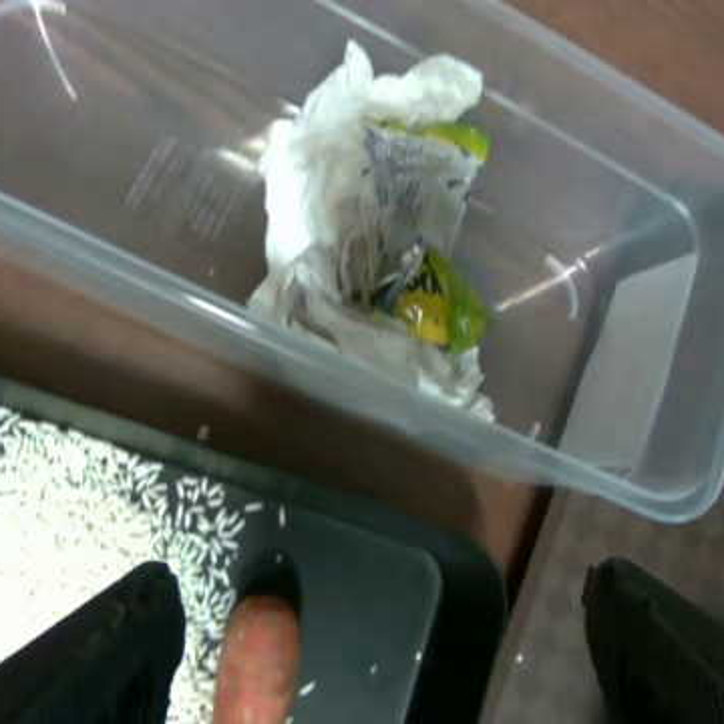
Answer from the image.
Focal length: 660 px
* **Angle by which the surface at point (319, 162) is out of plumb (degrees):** 50°
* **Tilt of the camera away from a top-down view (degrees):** 18°
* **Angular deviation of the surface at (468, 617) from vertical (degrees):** 13°
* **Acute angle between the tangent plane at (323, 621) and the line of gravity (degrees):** 90°
